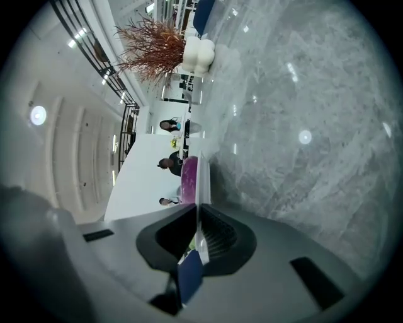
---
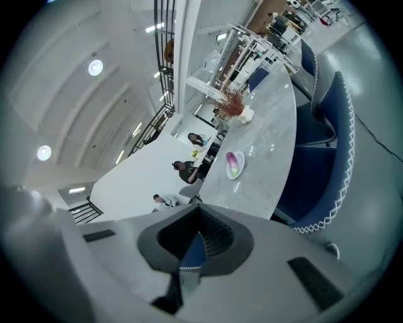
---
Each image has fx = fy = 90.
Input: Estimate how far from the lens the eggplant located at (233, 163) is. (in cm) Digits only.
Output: 44.3
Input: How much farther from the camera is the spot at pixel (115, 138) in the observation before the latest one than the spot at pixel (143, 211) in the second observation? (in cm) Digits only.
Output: 287.2
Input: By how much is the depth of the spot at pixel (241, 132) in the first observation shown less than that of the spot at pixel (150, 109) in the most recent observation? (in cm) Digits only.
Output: 638.2
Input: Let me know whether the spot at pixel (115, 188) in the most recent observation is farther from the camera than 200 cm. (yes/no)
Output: yes
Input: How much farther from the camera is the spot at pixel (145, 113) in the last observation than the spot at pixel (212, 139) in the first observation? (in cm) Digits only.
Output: 670.9
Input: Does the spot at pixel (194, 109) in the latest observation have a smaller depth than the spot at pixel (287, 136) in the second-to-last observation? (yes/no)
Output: no
